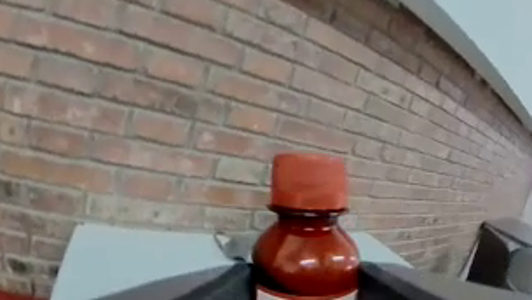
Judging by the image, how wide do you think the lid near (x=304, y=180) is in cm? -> 3.1
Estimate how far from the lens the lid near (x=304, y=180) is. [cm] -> 10.6
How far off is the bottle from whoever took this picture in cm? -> 10.0
